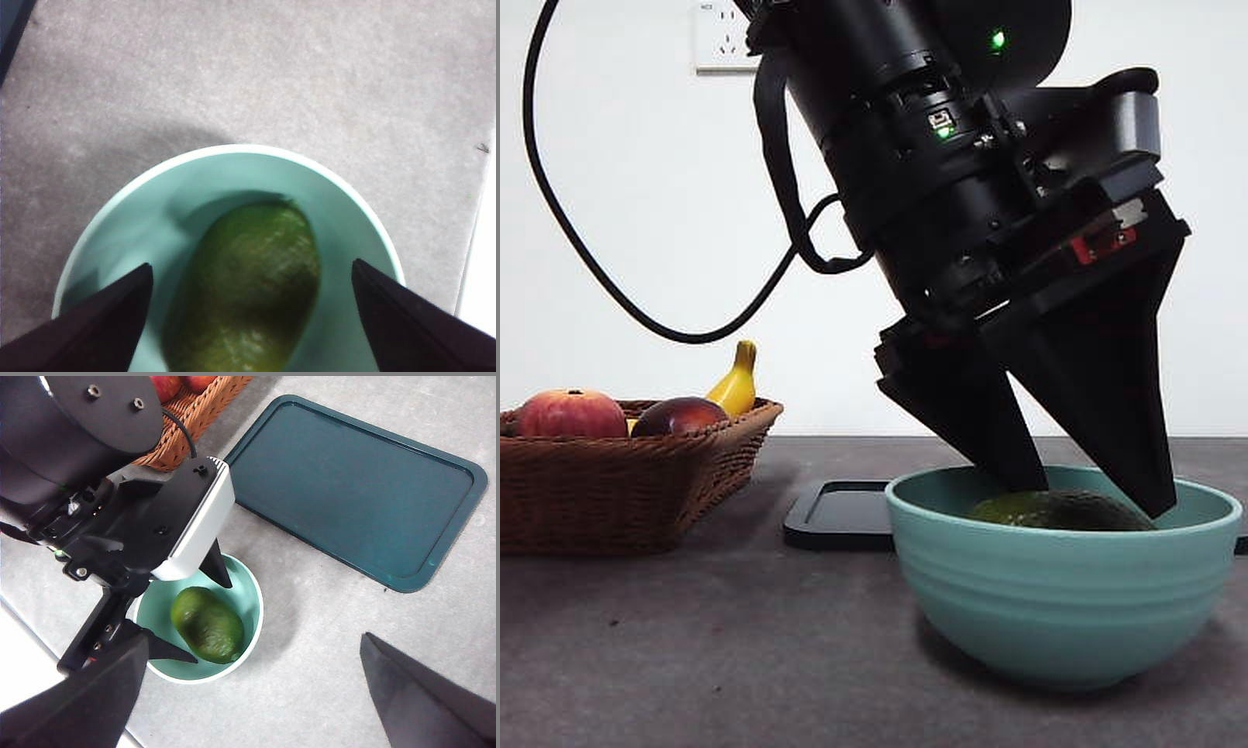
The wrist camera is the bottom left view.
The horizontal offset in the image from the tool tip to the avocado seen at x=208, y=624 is 41mm left.
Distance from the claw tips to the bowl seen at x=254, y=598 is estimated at 207mm.
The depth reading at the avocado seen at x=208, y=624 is 310mm.
